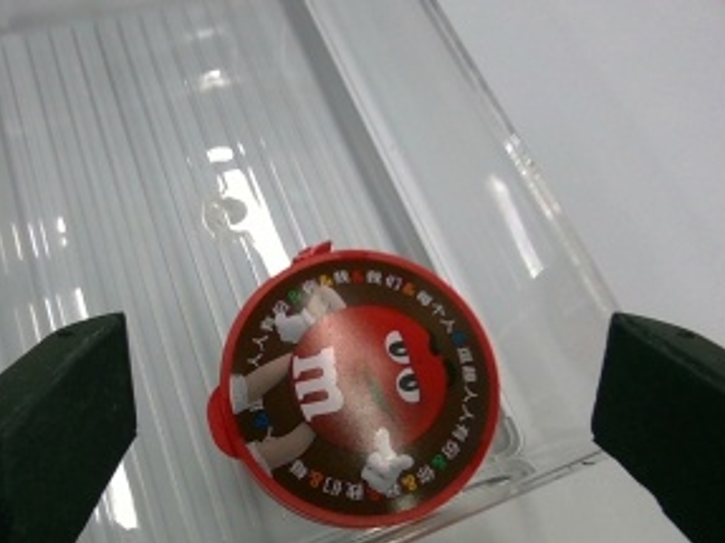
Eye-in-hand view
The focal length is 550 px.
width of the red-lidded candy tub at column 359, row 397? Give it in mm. The true width of the red-lidded candy tub at column 359, row 397 is 63 millimetres.
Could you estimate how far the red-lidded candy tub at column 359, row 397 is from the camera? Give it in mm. The depth of the red-lidded candy tub at column 359, row 397 is 120 millimetres.
